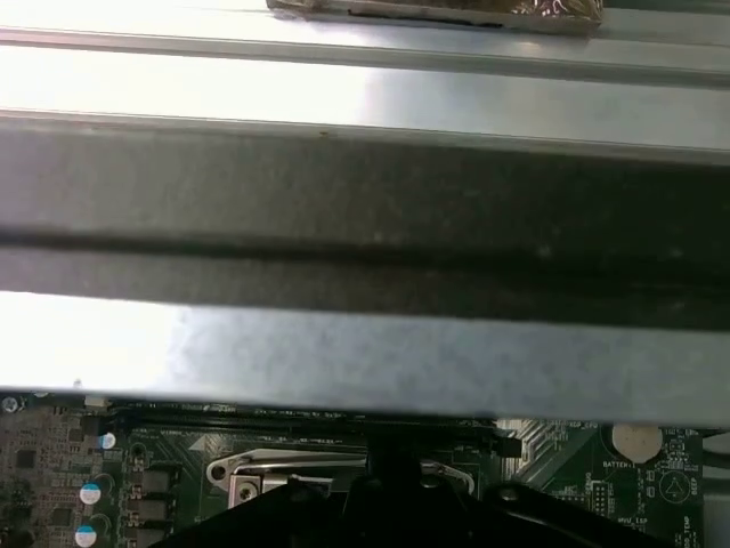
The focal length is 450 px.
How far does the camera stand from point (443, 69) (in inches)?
8.49

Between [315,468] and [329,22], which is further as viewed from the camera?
[329,22]

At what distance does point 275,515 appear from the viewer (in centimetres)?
9.7

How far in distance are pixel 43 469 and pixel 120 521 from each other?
3.6 centimetres

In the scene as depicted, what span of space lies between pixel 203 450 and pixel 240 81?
0.538 feet

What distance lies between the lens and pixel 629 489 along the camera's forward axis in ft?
0.577

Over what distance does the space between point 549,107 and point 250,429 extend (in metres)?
0.197

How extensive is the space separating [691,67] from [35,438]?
1.092ft

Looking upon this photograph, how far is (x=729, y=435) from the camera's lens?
19.5cm

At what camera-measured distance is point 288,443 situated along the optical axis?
0.174m

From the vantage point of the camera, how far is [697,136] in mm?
214

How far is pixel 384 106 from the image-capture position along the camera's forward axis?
0.213 metres

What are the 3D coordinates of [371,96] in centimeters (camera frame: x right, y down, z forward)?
(0.4, -8.6, 21.3)

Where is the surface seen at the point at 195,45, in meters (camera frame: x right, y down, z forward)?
(-0.080, -0.112, 0.214)

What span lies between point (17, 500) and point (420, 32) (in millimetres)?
262

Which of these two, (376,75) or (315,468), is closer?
(315,468)

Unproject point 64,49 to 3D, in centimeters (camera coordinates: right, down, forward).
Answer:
(-14.1, -10.8, 21.2)

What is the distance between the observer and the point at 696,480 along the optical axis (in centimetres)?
17.7

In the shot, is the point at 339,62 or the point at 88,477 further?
the point at 339,62

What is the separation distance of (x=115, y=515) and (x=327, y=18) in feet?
0.766

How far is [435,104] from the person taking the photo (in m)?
0.213
